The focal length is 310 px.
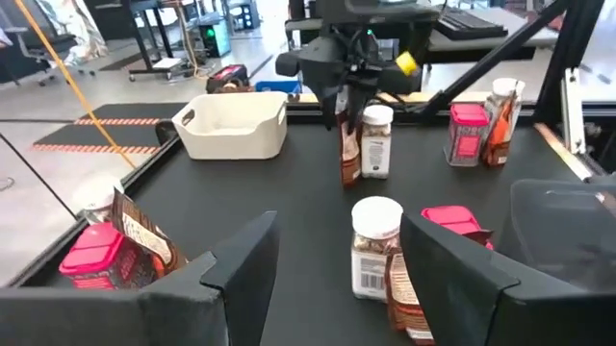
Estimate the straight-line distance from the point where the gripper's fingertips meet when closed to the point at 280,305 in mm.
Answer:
252

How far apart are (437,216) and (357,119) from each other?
0.188 m

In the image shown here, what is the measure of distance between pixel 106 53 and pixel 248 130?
640.1cm

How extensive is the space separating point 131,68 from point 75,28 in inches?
52.83

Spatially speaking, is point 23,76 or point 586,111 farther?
point 23,76

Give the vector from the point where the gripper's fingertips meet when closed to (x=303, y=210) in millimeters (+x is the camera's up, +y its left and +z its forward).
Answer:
(-30, 20, 341)

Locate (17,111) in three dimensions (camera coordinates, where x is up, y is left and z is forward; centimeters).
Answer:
(75.7, 343.5, 362.4)

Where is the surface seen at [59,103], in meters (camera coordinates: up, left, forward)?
(0.892, 3.064, 3.760)

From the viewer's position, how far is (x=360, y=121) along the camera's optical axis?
451mm

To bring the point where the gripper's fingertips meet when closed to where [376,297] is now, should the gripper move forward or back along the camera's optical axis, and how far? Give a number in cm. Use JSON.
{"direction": "forward", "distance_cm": 20.5}

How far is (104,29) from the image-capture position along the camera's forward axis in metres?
5.412

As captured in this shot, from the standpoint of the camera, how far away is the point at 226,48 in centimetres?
496.6

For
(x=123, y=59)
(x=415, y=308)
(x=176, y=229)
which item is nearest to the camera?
(x=415, y=308)

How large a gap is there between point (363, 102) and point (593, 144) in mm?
535

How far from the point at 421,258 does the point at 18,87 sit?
6193 millimetres

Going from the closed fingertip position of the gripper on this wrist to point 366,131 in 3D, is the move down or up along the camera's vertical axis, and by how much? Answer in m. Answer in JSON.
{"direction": "up", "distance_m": 0.085}

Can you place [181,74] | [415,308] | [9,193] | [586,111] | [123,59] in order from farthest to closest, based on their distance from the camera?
[123,59], [181,74], [9,193], [586,111], [415,308]

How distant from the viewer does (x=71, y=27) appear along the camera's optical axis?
496.3cm

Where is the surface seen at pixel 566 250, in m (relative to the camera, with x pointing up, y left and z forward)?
(-0.084, -0.291, 0.350)

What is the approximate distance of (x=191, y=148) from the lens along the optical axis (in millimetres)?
582

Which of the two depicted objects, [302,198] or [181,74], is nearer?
[302,198]

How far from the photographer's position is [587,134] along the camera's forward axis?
605 millimetres

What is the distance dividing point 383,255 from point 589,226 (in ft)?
0.830

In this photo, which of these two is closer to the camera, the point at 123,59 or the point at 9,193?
the point at 9,193

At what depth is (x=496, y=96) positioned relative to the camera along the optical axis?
1.662 feet

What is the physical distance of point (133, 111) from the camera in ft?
10.874

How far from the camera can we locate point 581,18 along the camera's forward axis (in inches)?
19.83
